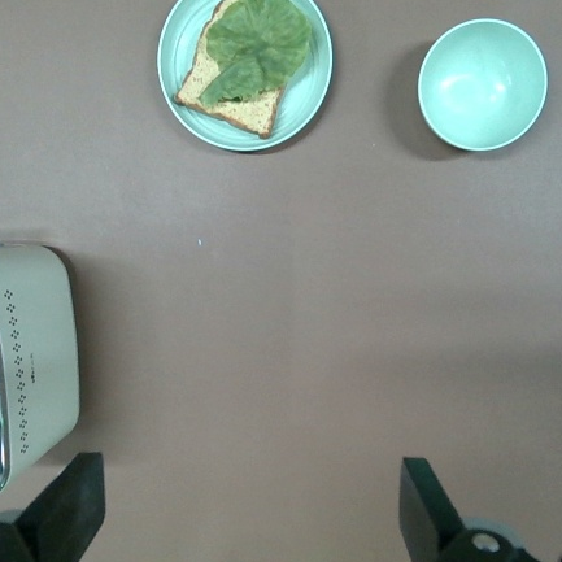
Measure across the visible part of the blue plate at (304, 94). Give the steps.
Real span ≈ 19.8 cm
Edge pixels: (157, 64), (331, 64)
Apparent span = 331 - 157 = 174 px
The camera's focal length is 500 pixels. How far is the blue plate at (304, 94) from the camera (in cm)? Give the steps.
Depth = focal length * real span / apparent span = 500 * 19.8 / 174 = 56.9 cm
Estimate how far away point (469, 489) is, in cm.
63.8
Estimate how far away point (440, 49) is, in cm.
54.0
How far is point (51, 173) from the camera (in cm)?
61.3
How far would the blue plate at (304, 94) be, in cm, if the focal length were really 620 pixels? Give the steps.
Depth = focal length * real span / apparent span = 620 * 19.8 / 174 = 70.6 cm
